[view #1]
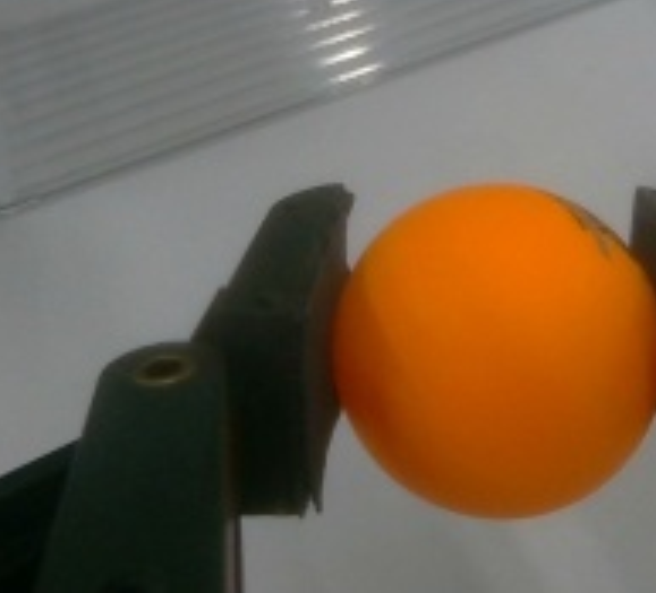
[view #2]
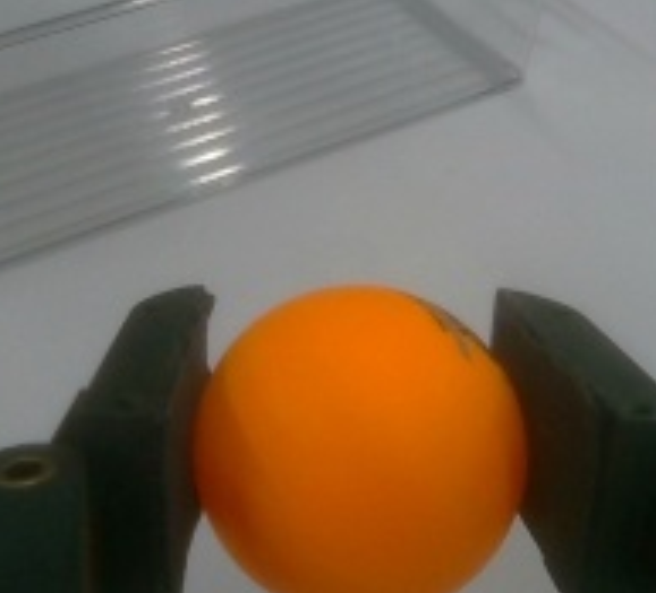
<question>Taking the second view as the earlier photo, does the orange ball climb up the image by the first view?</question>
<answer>yes</answer>
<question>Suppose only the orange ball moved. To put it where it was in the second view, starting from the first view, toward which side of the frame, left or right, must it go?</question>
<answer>left</answer>
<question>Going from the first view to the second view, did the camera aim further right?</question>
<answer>yes</answer>
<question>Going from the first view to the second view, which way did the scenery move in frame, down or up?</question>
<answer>down</answer>
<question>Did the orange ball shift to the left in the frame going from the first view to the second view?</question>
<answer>yes</answer>
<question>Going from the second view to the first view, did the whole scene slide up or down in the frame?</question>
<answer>up</answer>
